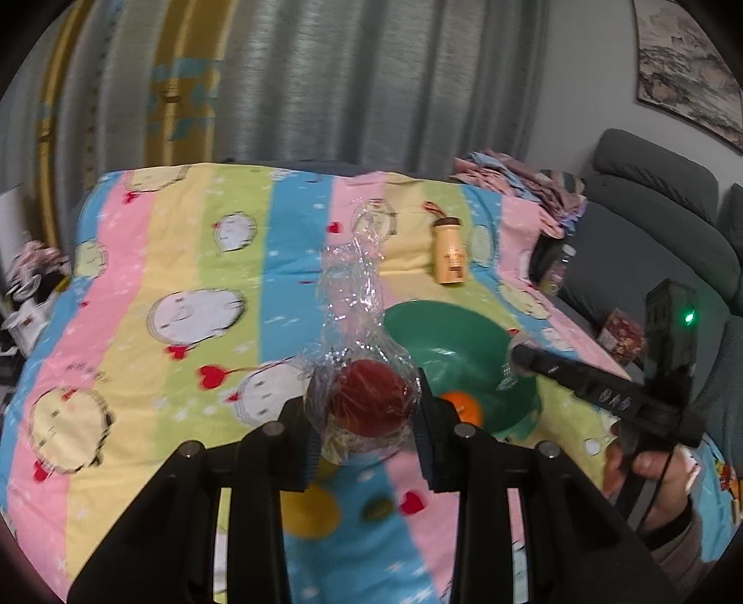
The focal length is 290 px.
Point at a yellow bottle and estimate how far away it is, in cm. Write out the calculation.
Position in the image: (448, 252)
Edge pixels: (432, 251), (466, 250)
Span in the image = √((466 - 432)² + (251 - 250)²) = 34 px
Actual span ≈ 7.2 cm
Depth = focal length × actual span / span in the image = 290 × 7.2 / 34 = 61.4 cm
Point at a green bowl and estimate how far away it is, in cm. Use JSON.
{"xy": [446, 334], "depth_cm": 38.7}
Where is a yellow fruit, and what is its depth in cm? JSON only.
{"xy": [309, 510], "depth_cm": 19.0}
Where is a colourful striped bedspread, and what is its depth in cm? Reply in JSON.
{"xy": [163, 279], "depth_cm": 43.0}
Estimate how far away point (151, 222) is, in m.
0.402
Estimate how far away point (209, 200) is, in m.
0.445
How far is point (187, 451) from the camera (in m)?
0.061
